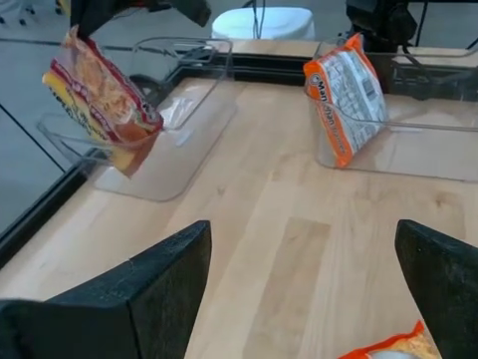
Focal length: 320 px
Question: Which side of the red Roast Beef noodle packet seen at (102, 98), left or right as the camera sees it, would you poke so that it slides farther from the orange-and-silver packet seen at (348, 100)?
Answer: Right.

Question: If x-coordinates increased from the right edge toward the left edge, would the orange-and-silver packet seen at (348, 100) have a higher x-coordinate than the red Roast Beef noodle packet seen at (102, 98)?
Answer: No.

